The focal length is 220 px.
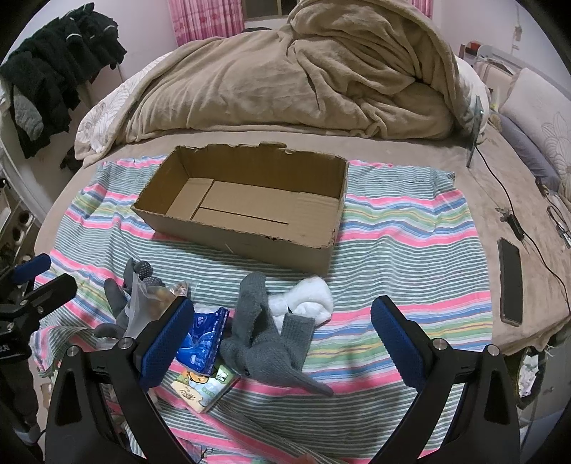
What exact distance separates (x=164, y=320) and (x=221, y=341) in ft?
0.406

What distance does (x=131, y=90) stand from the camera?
0.473 metres

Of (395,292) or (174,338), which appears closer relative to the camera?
(174,338)

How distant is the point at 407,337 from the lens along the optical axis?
0.071m

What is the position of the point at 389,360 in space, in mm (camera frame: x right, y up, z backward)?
(103, -121, -167)

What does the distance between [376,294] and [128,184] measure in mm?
495

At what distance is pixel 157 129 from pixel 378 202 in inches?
23.39

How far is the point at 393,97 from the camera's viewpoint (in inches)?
15.32

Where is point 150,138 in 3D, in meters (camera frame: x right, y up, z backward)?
(-0.386, 0.281, -0.518)

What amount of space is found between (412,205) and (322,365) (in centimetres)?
26.2

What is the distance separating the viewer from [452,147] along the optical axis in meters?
0.459

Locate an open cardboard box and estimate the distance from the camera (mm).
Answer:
(249, 211), 289 mm

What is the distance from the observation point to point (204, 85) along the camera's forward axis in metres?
0.415

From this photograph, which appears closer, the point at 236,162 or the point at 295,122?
the point at 236,162

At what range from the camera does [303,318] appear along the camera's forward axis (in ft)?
0.606

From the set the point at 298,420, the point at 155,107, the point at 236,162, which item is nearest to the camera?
the point at 298,420

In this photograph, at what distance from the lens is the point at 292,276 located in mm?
236

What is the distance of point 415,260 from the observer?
24.6 cm
